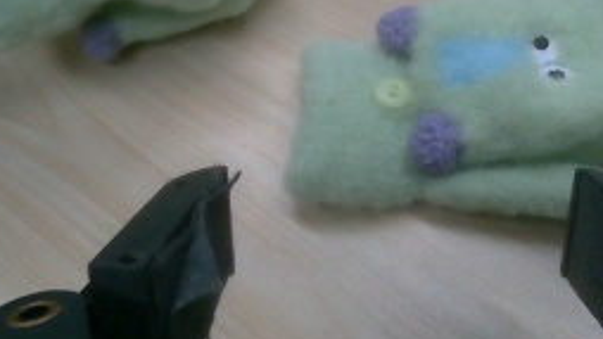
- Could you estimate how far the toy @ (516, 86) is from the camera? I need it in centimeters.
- ~13.7 centimeters
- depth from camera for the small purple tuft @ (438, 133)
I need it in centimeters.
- ~13.8 centimeters
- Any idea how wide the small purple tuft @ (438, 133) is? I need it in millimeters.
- ~14 millimeters
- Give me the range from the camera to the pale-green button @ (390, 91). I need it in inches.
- ~6.0 inches
